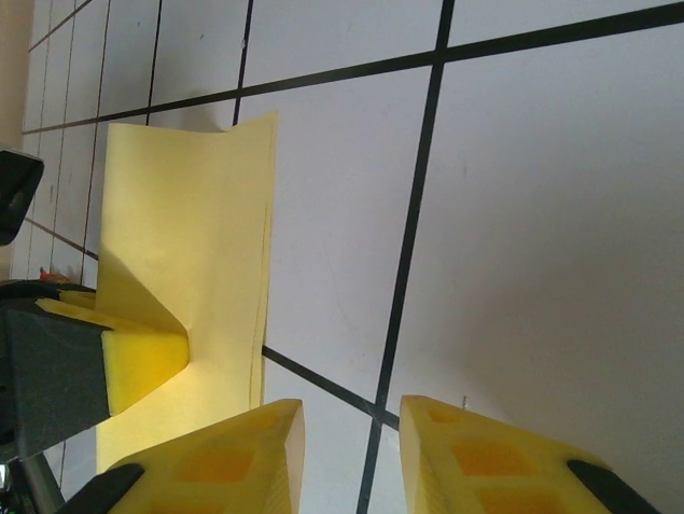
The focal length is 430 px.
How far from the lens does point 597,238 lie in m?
0.09

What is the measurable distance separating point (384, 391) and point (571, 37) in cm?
9.8

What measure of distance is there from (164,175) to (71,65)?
289mm

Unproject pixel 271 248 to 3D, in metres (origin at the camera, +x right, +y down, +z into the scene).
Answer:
(-0.026, -0.003, 0.161)

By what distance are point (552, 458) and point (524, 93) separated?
7.7cm

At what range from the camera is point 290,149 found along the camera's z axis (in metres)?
0.16

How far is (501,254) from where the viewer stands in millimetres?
99

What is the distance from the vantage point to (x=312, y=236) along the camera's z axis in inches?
5.71

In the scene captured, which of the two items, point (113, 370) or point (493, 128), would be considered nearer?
point (493, 128)

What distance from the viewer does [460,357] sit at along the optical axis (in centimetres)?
10.5

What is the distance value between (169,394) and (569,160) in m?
0.20

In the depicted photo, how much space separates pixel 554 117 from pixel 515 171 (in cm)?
1.4

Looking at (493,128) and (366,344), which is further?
(366,344)

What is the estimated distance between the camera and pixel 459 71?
11.0 cm

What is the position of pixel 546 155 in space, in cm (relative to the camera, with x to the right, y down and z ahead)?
(4.5, -2.2, 9.4)

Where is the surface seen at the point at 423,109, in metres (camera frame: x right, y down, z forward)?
(0.022, -0.040, 0.117)

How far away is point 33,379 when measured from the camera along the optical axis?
15.8 cm

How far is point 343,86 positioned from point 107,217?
0.406ft

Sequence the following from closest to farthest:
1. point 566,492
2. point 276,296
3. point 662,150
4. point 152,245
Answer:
1. point 566,492
2. point 662,150
3. point 276,296
4. point 152,245

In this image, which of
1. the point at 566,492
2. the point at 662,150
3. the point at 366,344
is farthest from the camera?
the point at 366,344

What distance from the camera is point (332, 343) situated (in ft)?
0.45

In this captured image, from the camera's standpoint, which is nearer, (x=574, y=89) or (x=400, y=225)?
(x=574, y=89)

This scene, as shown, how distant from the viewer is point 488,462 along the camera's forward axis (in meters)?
0.07
